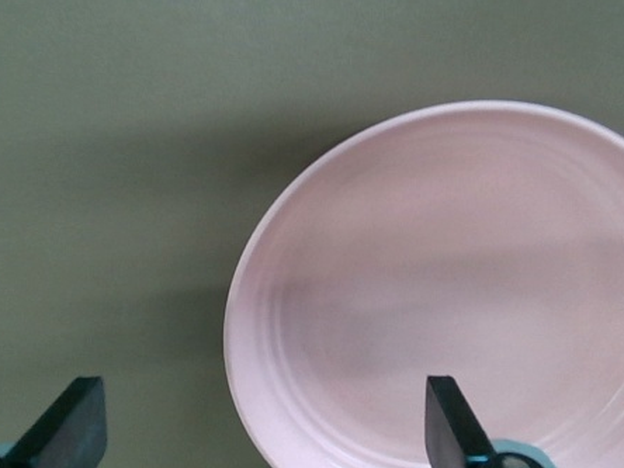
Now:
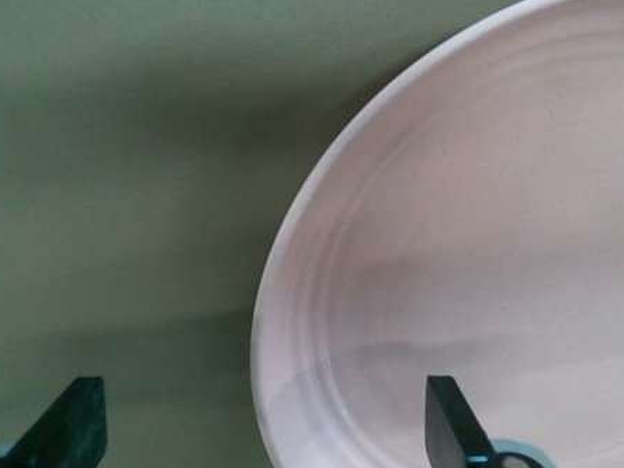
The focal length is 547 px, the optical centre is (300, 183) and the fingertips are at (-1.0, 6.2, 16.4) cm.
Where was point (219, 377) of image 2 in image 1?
[194, 344]
